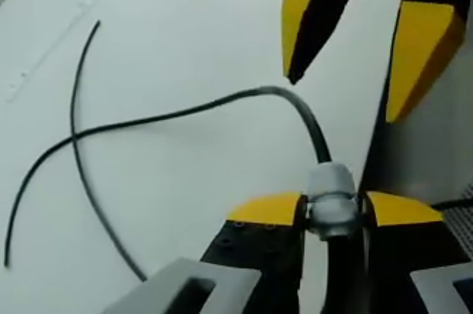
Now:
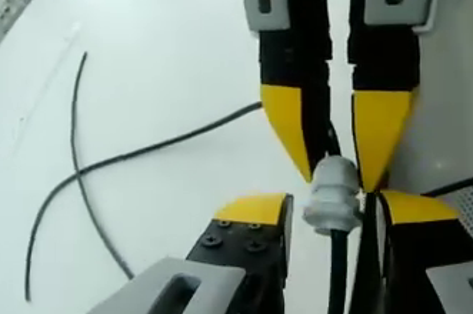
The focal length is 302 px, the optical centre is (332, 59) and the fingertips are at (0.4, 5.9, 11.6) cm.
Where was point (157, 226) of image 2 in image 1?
[149, 197]
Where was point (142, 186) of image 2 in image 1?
[138, 156]
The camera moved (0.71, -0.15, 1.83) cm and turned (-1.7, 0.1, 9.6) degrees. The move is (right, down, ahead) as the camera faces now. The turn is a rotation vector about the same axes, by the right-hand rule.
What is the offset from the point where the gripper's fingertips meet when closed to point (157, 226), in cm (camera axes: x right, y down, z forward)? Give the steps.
Same point in image 1: (149, 197)
Lens distortion: too large to triangulate
Depth ~ 21.8 cm
Right of the camera ~ -16.4 cm
Down from the camera ~ 15.8 cm
From the fingertips = (right, down, depth) - fingertips = (-16.4, 15.8, 21.8) - (0.4, 5.9, 11.6) = (-16.8, 9.9, 10.2) cm
Is that point where the fingertips would close? no
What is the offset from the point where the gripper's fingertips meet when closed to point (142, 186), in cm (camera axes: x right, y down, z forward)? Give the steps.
Same point in image 1: (138, 156)
Lens distortion: too large to triangulate
Depth ~ 24.5 cm
Right of the camera ~ -19.5 cm
Down from the camera ~ 13.1 cm
From the fingertips = (right, down, depth) - fingertips = (-19.5, 13.1, 24.5) - (0.4, 5.9, 11.6) = (-19.9, 7.2, 12.9) cm
Is that point where the fingertips would close? no
